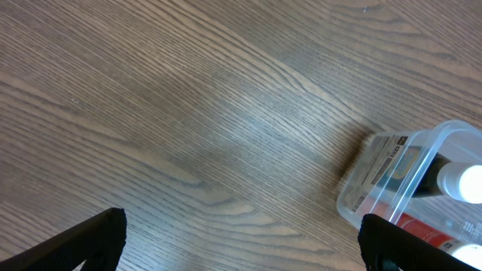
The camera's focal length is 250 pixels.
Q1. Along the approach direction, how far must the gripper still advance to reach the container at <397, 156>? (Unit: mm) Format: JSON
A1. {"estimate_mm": 123}

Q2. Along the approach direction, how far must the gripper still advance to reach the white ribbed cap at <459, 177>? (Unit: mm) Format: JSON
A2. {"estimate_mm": 79}

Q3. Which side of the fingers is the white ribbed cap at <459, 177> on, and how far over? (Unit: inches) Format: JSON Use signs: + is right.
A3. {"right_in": 6.5}

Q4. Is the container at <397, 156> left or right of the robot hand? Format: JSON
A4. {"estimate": "right"}

